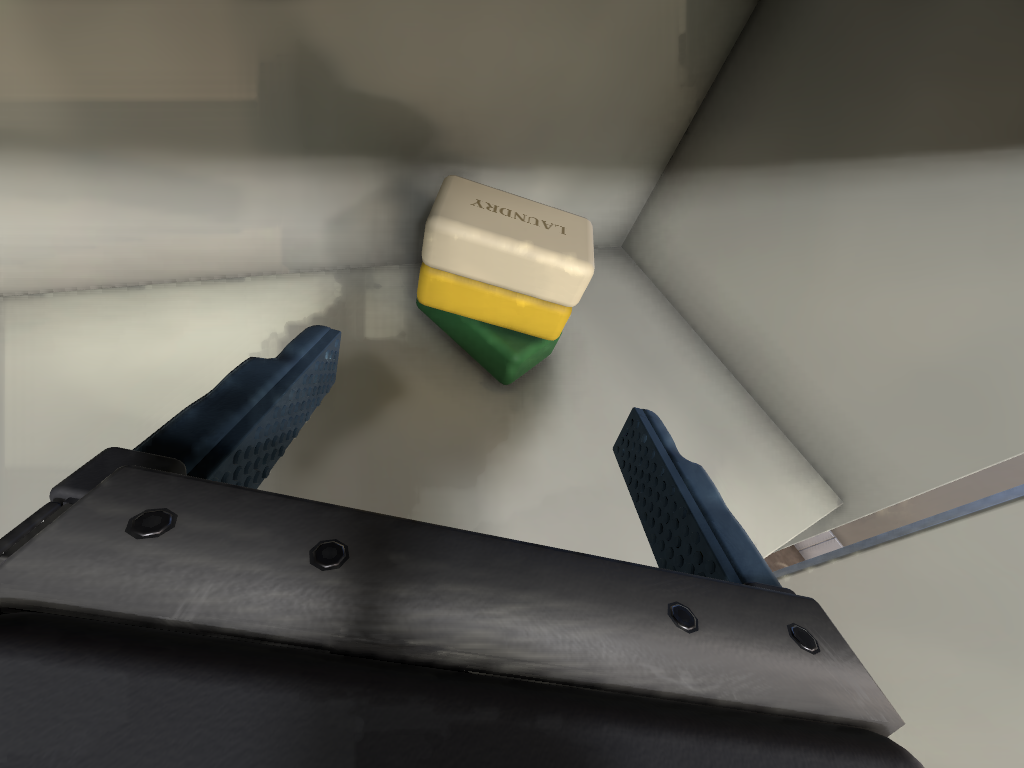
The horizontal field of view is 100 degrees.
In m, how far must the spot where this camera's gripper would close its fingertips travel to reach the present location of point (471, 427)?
0.10

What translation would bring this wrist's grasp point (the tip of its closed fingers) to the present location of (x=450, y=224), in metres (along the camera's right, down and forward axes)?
(-0.021, -0.080, 0.052)

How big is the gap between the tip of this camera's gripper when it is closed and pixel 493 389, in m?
0.11

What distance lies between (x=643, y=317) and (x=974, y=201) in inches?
7.48

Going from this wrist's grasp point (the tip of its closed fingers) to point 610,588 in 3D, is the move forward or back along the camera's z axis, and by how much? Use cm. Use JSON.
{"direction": "back", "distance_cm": 8.9}

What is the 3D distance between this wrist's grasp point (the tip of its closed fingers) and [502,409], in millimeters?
107

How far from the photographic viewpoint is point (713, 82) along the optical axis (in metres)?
0.31

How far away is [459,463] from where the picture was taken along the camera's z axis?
23.0 centimetres

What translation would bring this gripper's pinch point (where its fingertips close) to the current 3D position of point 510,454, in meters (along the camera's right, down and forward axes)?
(0.008, 0.036, 0.090)

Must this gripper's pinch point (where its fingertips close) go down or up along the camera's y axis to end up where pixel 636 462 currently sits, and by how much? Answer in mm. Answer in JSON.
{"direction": "down", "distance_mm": 22}

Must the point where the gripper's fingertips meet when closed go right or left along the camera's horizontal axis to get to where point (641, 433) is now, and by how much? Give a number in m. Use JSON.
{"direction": "right", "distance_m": 0.052}

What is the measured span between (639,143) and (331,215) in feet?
0.75

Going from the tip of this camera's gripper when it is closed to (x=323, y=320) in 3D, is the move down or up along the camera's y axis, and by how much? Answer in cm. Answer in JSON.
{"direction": "up", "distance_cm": 4.2}

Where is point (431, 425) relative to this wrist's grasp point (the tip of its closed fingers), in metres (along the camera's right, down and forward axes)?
(-0.036, 0.019, 0.087)

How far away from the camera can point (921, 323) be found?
0.24m

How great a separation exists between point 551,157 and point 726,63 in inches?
5.42

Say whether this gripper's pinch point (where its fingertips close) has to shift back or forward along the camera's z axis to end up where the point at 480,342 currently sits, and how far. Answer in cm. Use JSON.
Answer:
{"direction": "forward", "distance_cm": 10.6}

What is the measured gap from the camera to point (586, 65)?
25.6 centimetres

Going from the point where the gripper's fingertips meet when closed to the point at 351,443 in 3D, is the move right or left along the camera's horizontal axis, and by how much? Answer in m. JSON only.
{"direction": "left", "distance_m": 0.074}

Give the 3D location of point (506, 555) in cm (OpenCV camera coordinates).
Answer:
(-0.1, 2.5, 6.3)
